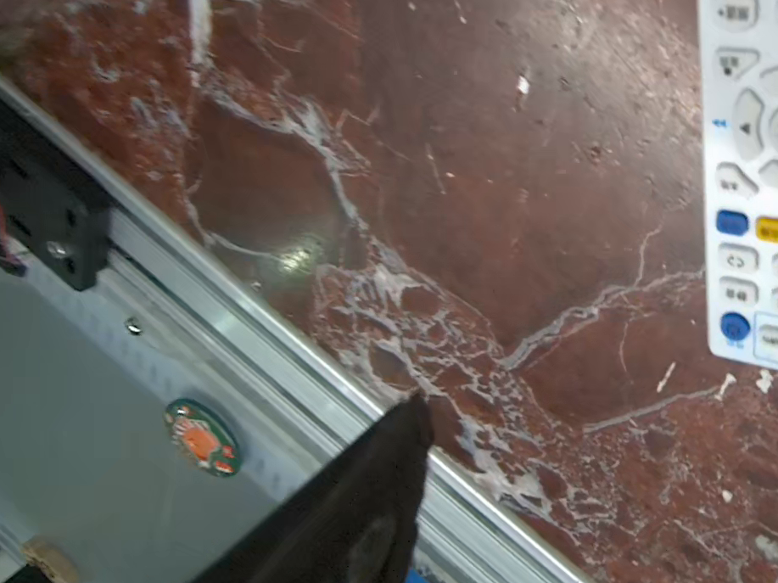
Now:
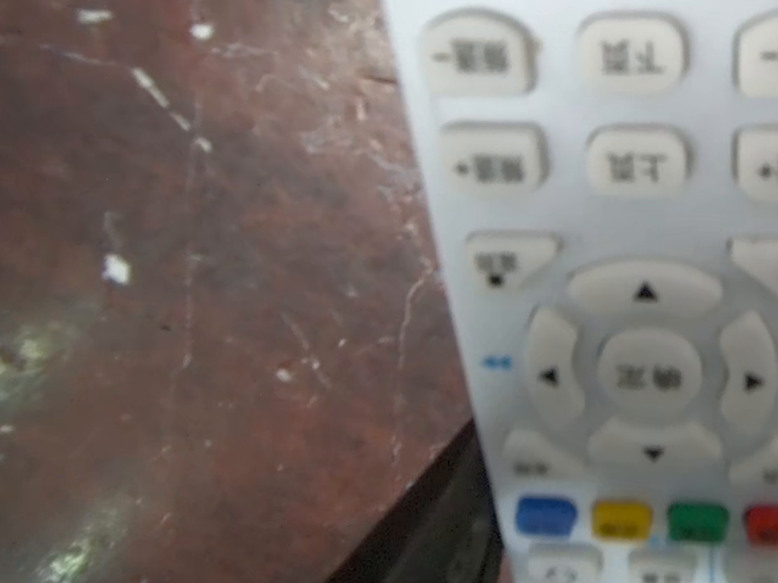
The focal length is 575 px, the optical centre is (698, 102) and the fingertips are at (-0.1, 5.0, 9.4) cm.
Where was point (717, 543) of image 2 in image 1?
out of view
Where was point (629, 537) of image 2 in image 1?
[774, 240]
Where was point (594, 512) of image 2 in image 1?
[757, 222]
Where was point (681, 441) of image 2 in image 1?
out of view
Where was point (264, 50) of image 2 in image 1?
out of view
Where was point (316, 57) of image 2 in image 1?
out of view
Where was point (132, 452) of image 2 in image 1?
[506, 196]
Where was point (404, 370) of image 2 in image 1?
[657, 160]
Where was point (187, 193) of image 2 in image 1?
[566, 45]
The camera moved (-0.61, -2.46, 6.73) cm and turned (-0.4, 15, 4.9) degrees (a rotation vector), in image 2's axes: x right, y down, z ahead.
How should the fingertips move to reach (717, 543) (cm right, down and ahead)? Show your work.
Match in image 1: out of view, so can't triangulate
Estimated depth: about 8.0 cm
Right of the camera: about 0.3 cm
Down from the camera: about 5.7 cm
From the fingertips = (right, down, depth) - fingertips = (0.3, 5.7, 8.0) - (-0.1, 5.0, 9.4) = (0.4, 0.7, -1.4) cm
Between the fingers? yes
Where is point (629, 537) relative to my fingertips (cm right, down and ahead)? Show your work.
Match in image 1: (774, 240)
Lens distortion: small
With the camera's turn undone = (774, 240) rotated by (0.4, -15, -4.9) degrees = (634, 235)
Disparity in y = 235 - 537 = -302 px
Pixels from centre = 235 - 102 = 133 px
Depth = (focal length * move down - pixels from centre * move ahead) / disparity = (575 * (-2.46) - 133 * 6.73) / (-302) = (-1414.5 - 895.09) / (-302) = -2309.59 / (-302) = 7.6 cm
Right of the camera: about -0.9 cm
Down from the camera: about 5.4 cm
From the fingertips = (right, down, depth) - fingertips = (-0.9, 5.4, 7.6) - (-0.1, 5.0, 9.4) = (-0.8, 0.4, -1.8) cm
Between the fingers? yes
